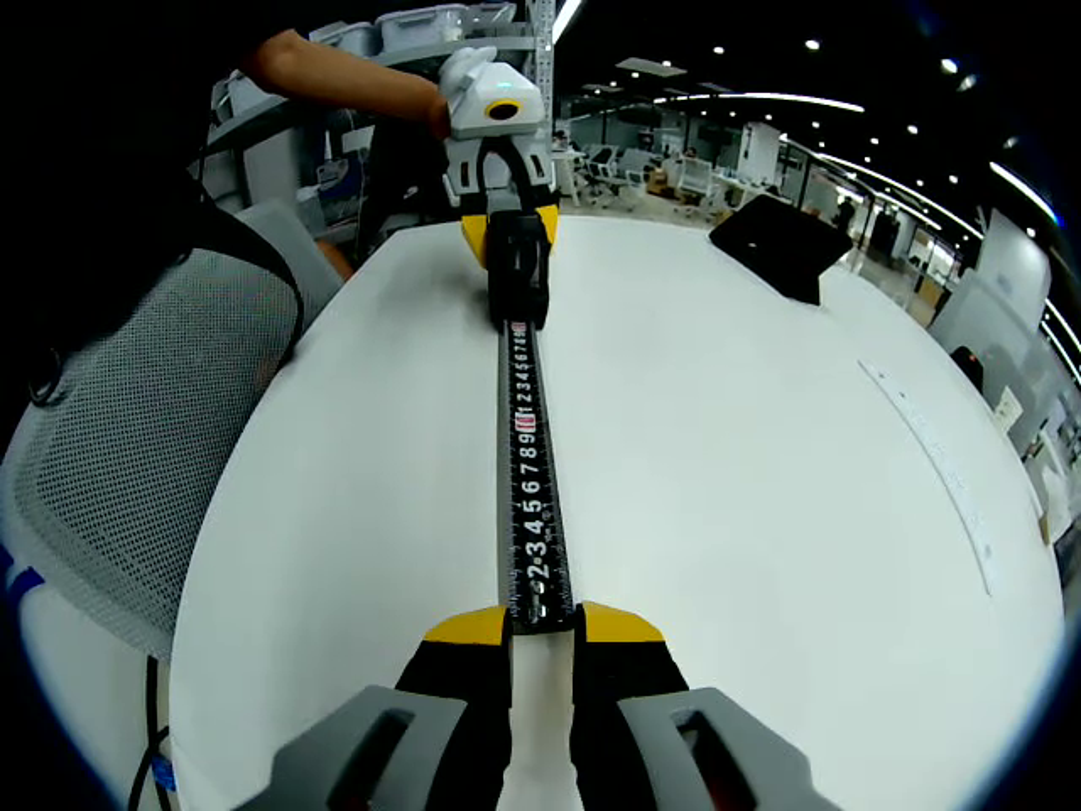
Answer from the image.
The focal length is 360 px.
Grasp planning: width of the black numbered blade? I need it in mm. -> roughly 24 mm
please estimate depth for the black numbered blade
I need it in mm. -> roughly 124 mm
